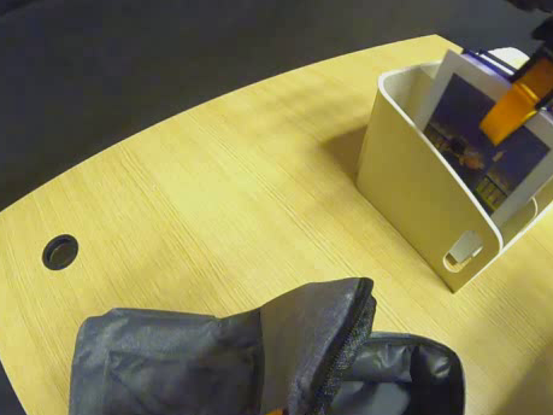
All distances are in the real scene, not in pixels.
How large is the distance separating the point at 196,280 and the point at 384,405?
0.886ft

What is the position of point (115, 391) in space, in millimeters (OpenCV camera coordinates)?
(-170, 205, 327)

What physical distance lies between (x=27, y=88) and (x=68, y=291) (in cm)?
29.9

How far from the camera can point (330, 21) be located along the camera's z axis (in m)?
0.608

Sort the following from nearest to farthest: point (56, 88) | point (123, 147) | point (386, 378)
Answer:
point (386, 378), point (56, 88), point (123, 147)

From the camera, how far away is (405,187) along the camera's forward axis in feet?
1.458

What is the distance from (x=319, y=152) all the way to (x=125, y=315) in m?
0.381

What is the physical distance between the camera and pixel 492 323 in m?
0.415

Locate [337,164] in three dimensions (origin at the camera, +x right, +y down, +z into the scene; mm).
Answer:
(91, -75, 572)

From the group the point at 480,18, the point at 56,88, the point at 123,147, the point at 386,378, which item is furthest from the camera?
the point at 480,18

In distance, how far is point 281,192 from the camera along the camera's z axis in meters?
0.538

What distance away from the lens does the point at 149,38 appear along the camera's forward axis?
0.446 meters

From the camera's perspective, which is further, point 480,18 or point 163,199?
point 480,18

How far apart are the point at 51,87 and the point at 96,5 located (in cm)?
13.3

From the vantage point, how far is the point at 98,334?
368 mm

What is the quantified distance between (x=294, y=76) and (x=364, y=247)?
41.3cm

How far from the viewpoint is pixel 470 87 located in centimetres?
34.2

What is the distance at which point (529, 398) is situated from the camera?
34.4cm

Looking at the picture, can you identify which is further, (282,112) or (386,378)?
(282,112)

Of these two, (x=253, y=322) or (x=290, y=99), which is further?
(x=290, y=99)

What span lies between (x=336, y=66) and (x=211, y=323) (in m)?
0.602

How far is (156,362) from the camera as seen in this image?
35.3 cm

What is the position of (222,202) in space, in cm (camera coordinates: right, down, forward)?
(-7.4, -1.0, 52.5)
